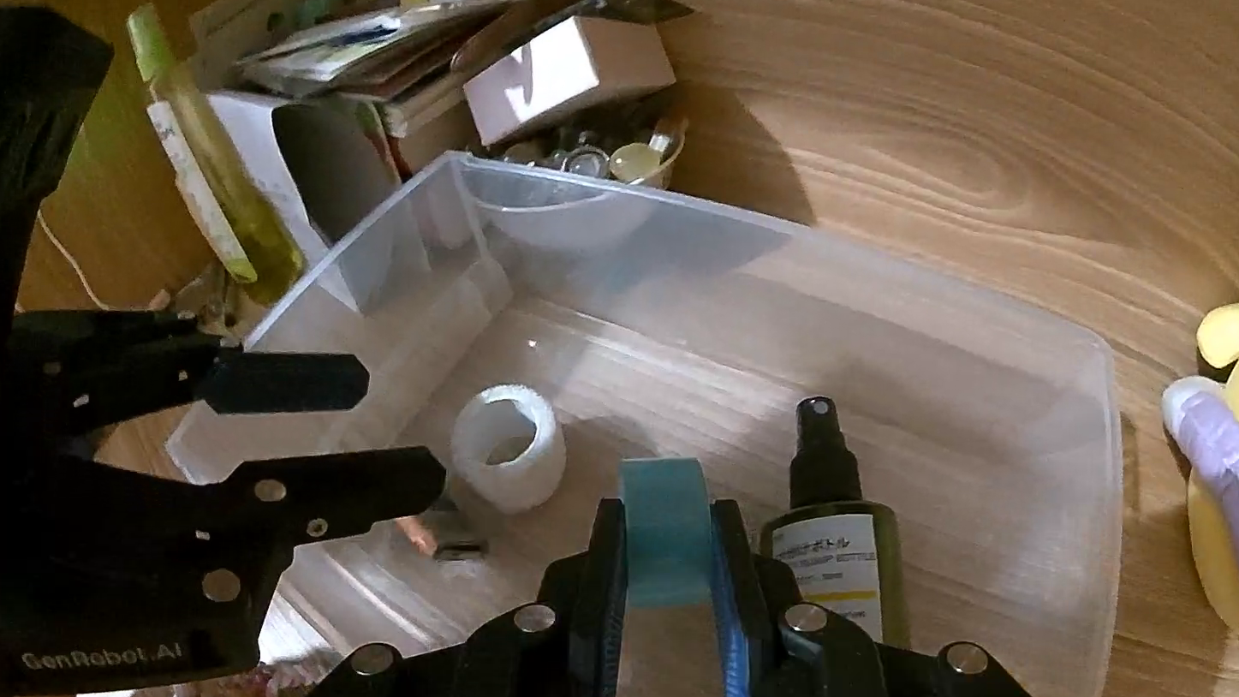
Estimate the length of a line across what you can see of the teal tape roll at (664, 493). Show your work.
Real size ≈ 3.5 cm
Endpoints: (661, 459), (673, 606)
Apparent size = sqrt((673 - 661)^2 + (606 - 459)^2) = 147 px
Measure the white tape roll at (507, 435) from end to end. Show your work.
Real size ≈ 3.8 cm
Endpoints: (473, 487), (550, 404)
Apparent size = sqrt((550 - 473)^2 + (487 - 404)^2) = 113 px
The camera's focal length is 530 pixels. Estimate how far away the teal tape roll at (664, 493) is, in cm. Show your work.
Depth = focal length * real size / apparent size = 530 * 3.5 / 147 = 12.6 cm
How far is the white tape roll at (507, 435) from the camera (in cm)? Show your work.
Depth = focal length * real size / apparent size = 530 * 3.8 / 113 = 17.8 cm
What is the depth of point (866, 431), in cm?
19.3
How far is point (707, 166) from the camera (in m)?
0.269
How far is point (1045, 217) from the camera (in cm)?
18.9
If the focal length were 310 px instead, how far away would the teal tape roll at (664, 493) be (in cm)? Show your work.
Depth = focal length * real size / apparent size = 310 * 3.5 / 147 = 7.4 cm
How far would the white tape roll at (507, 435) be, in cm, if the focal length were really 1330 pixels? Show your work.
Depth = focal length * real size / apparent size = 1330 * 3.8 / 113 = 44.7 cm
